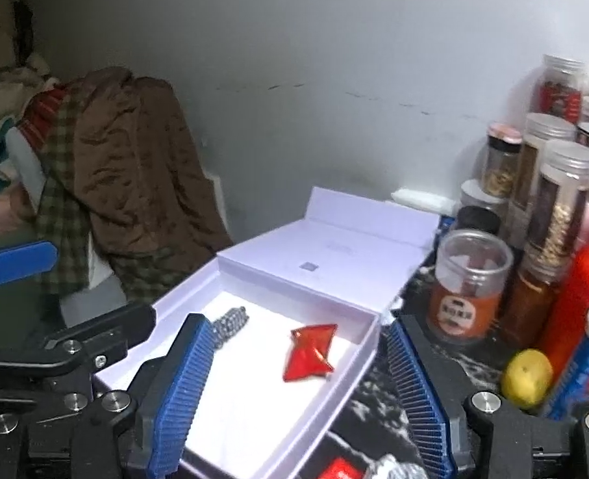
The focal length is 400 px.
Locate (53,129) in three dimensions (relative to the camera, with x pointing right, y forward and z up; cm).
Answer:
(-53.9, 75.1, 23.8)

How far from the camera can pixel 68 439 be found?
2.53 inches

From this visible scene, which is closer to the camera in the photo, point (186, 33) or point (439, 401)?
point (439, 401)

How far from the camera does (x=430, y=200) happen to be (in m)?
0.63

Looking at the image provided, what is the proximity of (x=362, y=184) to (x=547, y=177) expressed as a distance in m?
0.43

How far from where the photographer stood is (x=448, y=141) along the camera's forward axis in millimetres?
575

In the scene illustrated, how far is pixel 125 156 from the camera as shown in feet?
2.82

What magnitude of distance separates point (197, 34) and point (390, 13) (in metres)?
0.54

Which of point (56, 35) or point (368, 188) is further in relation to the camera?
point (56, 35)

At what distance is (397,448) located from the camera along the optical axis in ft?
1.08

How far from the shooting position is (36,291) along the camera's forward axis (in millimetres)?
997

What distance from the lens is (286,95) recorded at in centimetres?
77.3

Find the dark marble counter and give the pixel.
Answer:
(375, 397)

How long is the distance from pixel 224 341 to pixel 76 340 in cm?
34.0

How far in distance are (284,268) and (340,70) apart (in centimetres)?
38.8

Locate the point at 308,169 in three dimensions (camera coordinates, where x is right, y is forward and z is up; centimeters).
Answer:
(2.9, 81.9, 14.5)

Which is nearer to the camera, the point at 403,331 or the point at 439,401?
the point at 439,401

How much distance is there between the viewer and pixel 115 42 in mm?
1215
